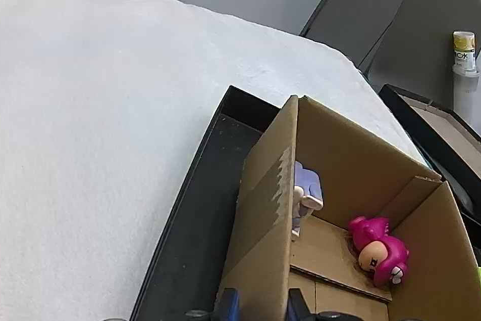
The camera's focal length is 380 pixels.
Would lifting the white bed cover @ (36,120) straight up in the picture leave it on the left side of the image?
yes
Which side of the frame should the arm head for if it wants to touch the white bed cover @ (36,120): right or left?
left
